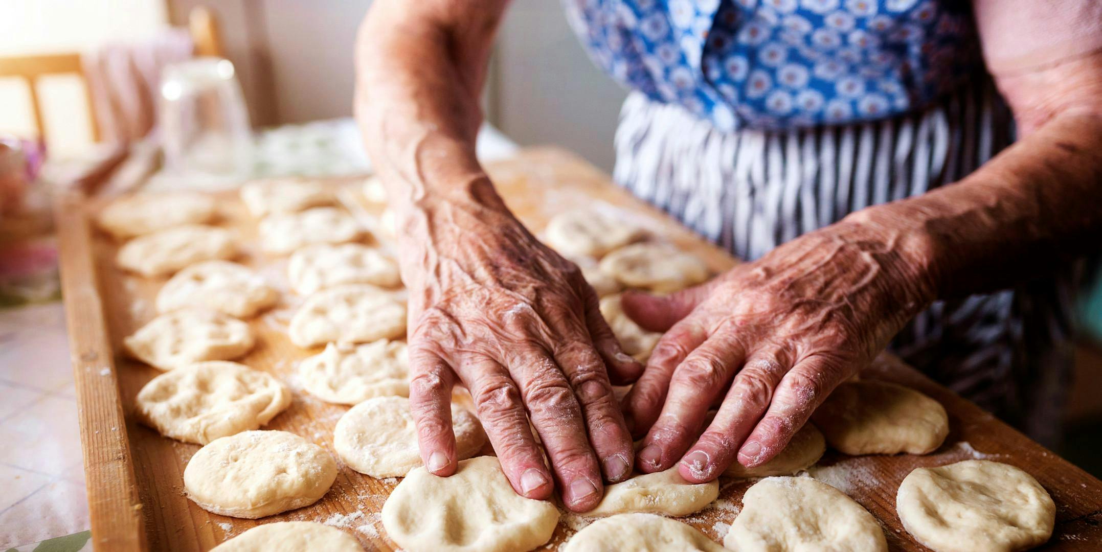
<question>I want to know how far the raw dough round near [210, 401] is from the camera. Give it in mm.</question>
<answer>513 mm</answer>
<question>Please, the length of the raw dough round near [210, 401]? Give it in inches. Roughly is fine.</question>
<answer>3 in</answer>
